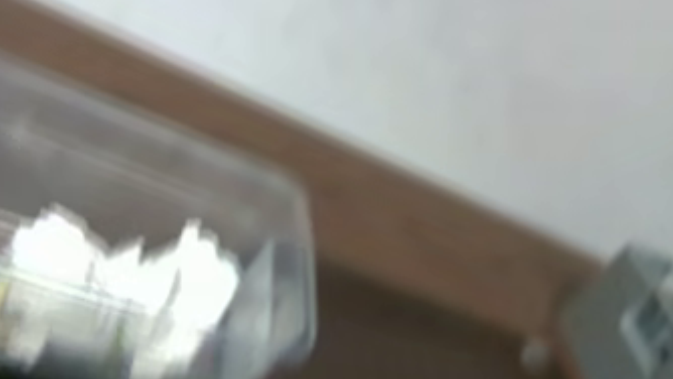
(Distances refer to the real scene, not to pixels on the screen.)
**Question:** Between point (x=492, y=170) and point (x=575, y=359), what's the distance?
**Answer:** Somewhere around 8.8 inches.

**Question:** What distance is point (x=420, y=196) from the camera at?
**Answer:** Point (x=420, y=196) sits about 27.1 inches away.

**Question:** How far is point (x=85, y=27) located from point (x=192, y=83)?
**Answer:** That's roughly 4.2 inches.

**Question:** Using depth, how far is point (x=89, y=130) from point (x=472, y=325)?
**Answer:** Best guess: 13.6 inches.

